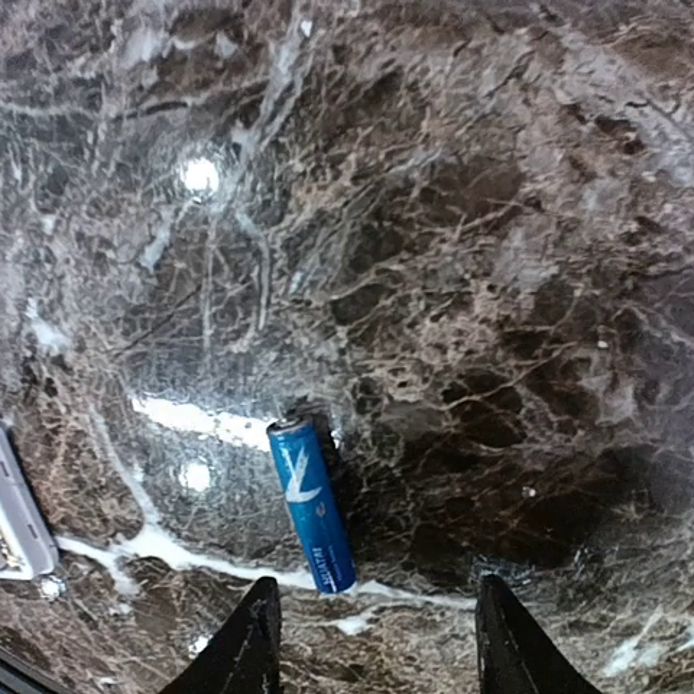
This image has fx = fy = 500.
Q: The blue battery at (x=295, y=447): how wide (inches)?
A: 0.4 inches.
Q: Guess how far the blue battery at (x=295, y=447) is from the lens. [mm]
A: 99 millimetres.
